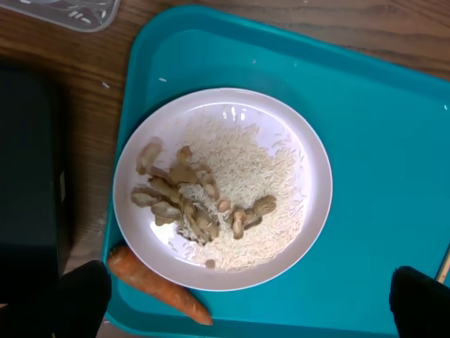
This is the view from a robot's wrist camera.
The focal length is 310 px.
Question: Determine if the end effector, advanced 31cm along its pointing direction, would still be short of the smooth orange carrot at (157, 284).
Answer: No

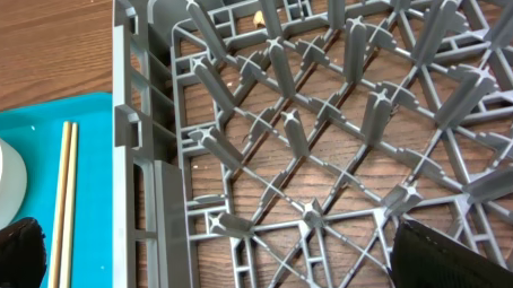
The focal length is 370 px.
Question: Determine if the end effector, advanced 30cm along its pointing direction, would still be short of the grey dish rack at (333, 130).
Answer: No

